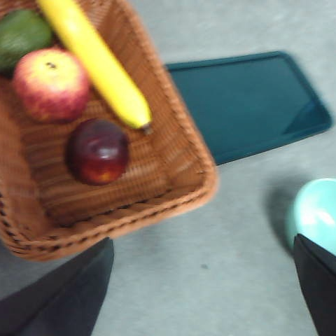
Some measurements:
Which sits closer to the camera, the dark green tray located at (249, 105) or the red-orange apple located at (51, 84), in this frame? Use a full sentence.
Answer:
Looking at the dark green tray located at (249, 105) and the red-orange apple located at (51, 84), the camera sits closer to the red-orange apple.
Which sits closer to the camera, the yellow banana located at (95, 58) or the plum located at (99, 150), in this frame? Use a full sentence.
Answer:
Looking at the yellow banana located at (95, 58) and the plum located at (99, 150), the camera sits closer to the plum.
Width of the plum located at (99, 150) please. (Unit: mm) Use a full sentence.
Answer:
The width across the plum located at (99, 150) works out to 60 mm.
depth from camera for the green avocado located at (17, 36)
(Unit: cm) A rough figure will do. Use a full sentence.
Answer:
Relative to the camera, the green avocado located at (17, 36) sits at a depth of 32 cm.
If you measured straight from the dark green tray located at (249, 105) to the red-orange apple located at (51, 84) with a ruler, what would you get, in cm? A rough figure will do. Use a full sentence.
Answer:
The dark green tray located at (249, 105) and the red-orange apple located at (51, 84) sit about 27 cm from each other.
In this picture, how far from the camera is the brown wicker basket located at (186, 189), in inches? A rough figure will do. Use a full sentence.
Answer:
In camera coordinates, the brown wicker basket located at (186, 189) has a depth of 13 in.
